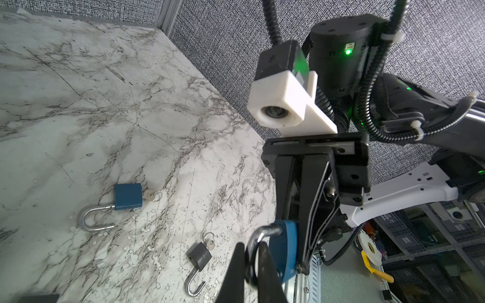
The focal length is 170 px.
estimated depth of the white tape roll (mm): 705
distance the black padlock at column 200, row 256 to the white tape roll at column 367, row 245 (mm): 736
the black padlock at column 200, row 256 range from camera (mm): 283
